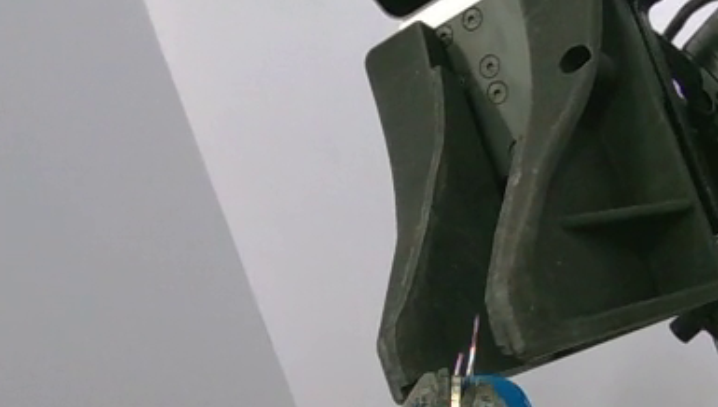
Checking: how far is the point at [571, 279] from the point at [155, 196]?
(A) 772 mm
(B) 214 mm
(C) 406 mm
A
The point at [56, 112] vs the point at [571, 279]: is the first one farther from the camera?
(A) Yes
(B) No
A
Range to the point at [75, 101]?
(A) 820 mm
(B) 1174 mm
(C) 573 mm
A
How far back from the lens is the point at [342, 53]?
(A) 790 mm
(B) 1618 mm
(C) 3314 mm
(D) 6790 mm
A
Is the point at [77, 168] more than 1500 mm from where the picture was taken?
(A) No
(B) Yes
A
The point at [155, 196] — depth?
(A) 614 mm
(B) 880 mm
B
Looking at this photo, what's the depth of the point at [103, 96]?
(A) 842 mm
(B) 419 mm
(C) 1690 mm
A
